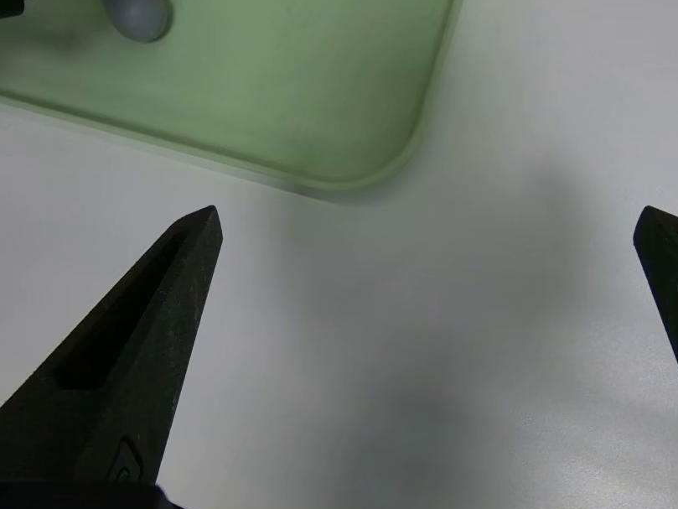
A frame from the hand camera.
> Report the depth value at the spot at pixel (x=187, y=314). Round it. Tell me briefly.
Roughly 10 centimeters.
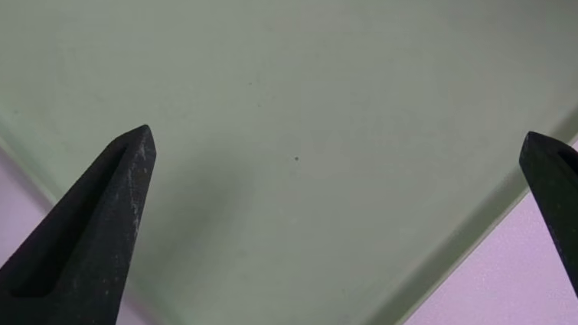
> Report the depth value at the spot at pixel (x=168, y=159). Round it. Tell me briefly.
Roughly 21 centimeters.
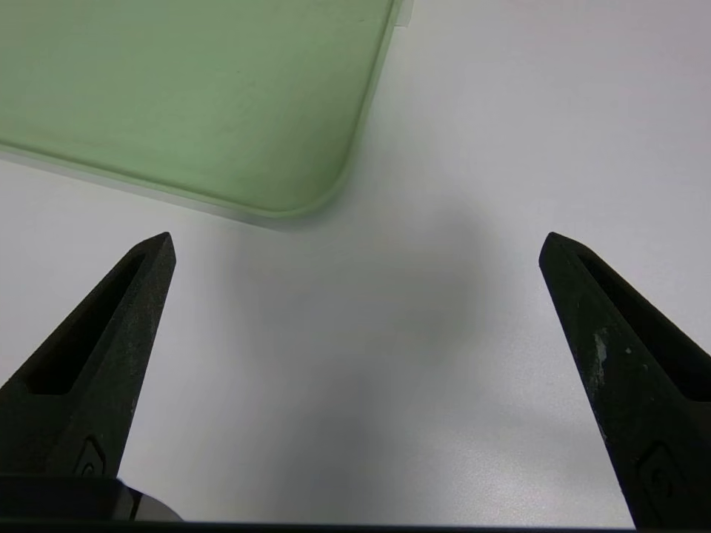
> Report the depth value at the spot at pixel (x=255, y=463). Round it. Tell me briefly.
Roughly 22 centimeters.
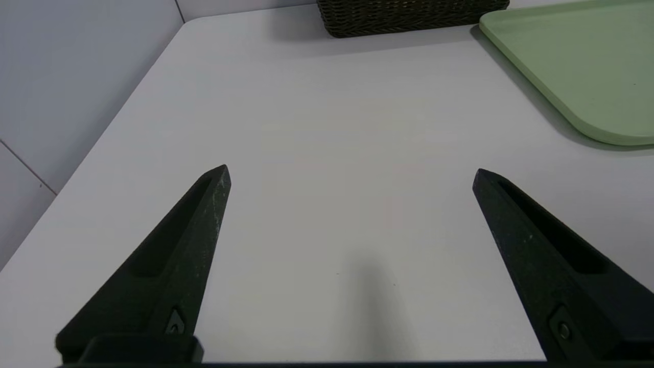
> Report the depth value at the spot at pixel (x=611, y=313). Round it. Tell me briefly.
Roughly 7 centimeters.
